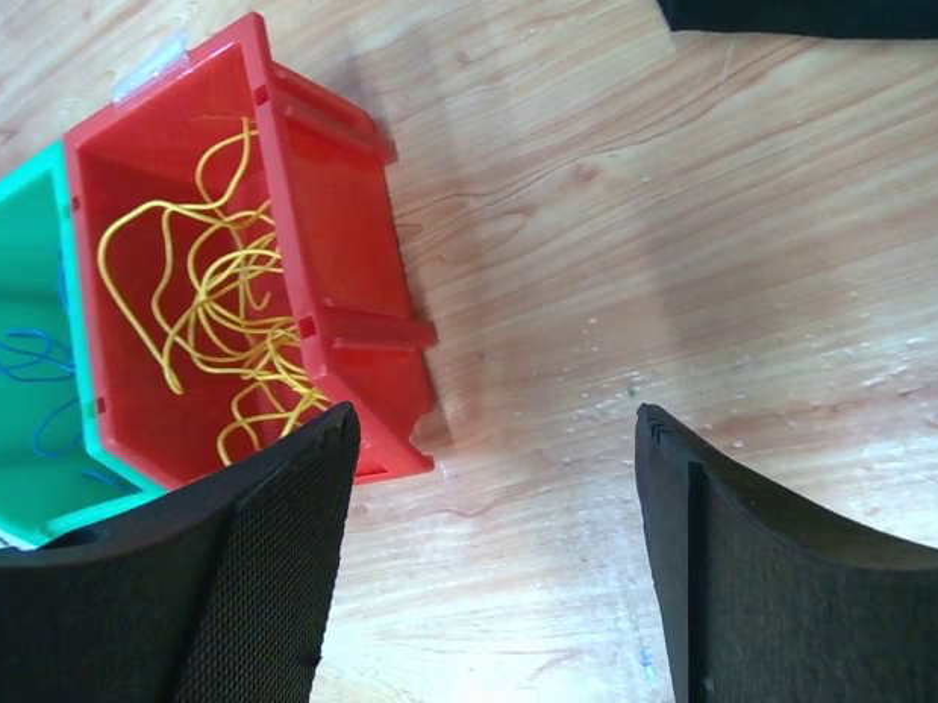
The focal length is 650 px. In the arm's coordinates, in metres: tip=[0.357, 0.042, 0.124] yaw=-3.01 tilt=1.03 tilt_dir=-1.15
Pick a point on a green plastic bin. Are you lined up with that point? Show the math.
Green plastic bin: at (32, 497)
Going straight down, the gripper lands at: (635, 411)
Offset right in the image ≈ -0.304 m
Offset up in the image ≈ -0.047 m
Image right, in the arm's axes = (cos(yaw), sin(yaw)) = (cos(-3.01), sin(-3.01)) = (-0.991, -0.131)
Image up, in the arm's axes = (-sin(yaw), cos(yaw)) = (0.131, -0.991)
Move = offset right × image right + offset up × image up = -0.304 × (-0.991, -0.131) + (-0.047) × (0.131, -0.991) = (0.295, 0.086) m
New position = tip + move = (0.357, 0.042) + (0.295, 0.086) = (0.652, 0.128) m
Distance to move = √(0.295² + 0.086²) = 0.307 m
Lined up (within 0.02 m)? 0.307 ≥ 0.02, so no
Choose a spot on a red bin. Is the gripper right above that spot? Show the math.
Red bin: at (135, 149)
Going straight down, the gripper lands at: (635, 411)
Offset right in the image ≈ -0.207 m
Offset up in the image ≈ 0.115 m
Image right, in the arm's axes = (cos(yaw), sin(yaw)) = (cos(-3.01), sin(-3.01)) = (-0.991, -0.131)
Image up, in the arm's axes = (-sin(yaw), cos(yaw)) = (0.131, -0.991)
Move = offset right × image right + offset up × image up = -0.207 × (-0.991, -0.131) + 0.115 × (0.131, -0.991) = (0.220, -0.087) m
New position = tip + move = (0.357, 0.042) + (0.220, -0.087) = (0.577, -0.045) m
Distance to move = √(0.220² + (-0.087)²) = 0.237 m
Lined up (within 0.02 m)? 0.237 ≥ 0.02, so no
